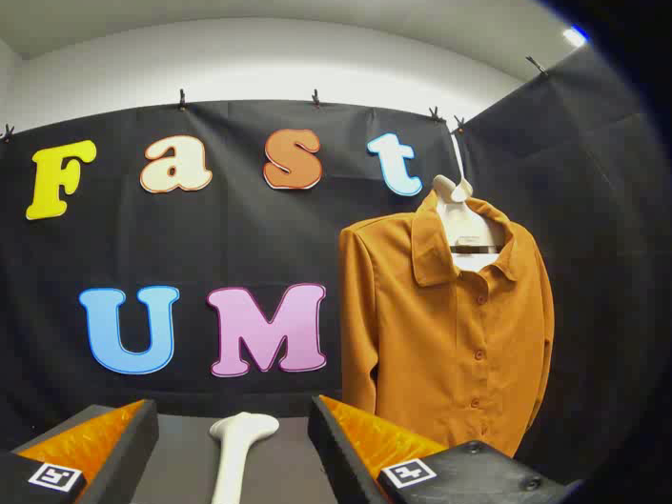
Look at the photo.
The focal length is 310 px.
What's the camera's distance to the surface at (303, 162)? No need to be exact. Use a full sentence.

The estimated depth of the surface at (303, 162) from the camera is 104 cm.

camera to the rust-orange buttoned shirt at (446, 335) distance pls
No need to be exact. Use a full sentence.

The z-distance from the camera to the rust-orange buttoned shirt at (446, 335) is 45 cm.

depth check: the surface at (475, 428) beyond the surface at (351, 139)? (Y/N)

N.

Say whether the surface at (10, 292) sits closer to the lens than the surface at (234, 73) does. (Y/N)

Y.

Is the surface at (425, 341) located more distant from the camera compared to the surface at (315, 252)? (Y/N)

N.

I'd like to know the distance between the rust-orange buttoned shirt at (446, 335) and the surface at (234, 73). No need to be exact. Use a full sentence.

As the crow flies, the rust-orange buttoned shirt at (446, 335) to the surface at (234, 73) is 127 cm.

